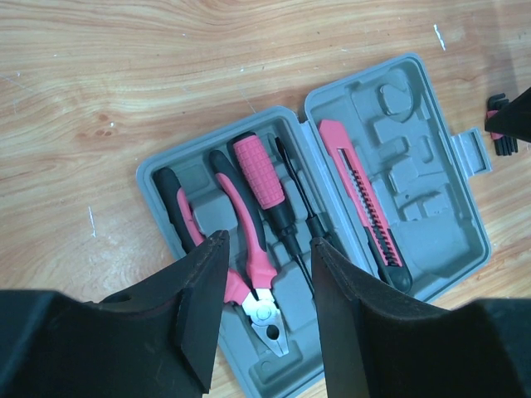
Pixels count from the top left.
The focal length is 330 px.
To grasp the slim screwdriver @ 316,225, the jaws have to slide right.
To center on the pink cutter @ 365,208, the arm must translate right.
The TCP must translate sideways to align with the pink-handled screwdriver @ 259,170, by 0.4 in left.
